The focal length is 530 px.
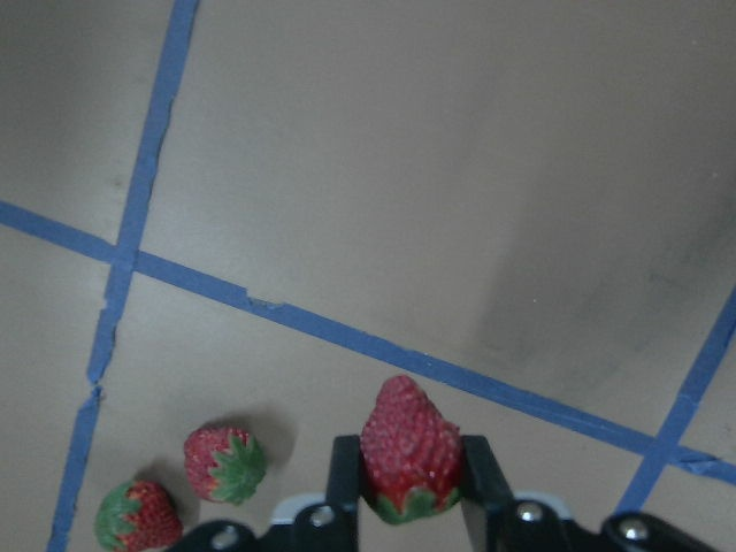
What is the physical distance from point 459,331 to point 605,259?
0.064m

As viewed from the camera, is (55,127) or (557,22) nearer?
(557,22)

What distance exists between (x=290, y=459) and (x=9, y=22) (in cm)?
21.4

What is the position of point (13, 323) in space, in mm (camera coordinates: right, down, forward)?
(-160, 21, 238)

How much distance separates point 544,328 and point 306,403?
0.107 metres

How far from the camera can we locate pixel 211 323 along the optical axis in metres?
0.230

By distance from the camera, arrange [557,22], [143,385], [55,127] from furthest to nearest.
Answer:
[143,385] > [55,127] > [557,22]

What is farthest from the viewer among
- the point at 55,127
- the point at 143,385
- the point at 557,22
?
the point at 143,385

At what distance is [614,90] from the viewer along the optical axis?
0.195 metres

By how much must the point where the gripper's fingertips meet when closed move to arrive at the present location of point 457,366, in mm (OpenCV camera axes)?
(25, -20, 65)

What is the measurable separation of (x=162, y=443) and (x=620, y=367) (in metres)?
0.205

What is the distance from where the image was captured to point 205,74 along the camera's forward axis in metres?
0.206

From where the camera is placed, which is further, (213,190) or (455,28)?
(213,190)

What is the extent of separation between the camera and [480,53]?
19.6cm

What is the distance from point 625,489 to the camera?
0.232 m

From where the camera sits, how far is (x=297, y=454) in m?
0.242

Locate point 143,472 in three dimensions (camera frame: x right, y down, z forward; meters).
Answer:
(-0.107, 0.092, 0.252)

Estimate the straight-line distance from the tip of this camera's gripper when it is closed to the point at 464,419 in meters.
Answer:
0.076

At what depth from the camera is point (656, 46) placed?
0.625 feet

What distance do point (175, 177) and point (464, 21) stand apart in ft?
0.416

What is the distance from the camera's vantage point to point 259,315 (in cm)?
22.8

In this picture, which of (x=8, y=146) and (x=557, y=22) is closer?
(x=557, y=22)

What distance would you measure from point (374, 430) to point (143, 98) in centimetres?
15.9

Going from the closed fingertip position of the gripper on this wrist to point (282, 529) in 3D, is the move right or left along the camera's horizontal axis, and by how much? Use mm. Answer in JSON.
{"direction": "left", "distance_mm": 31}

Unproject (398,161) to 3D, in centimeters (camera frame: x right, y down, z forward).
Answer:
(1.1, -4.5, 20.8)

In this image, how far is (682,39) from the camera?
189 millimetres

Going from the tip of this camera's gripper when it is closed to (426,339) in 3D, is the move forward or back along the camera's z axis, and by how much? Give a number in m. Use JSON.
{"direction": "forward", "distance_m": 0.063}
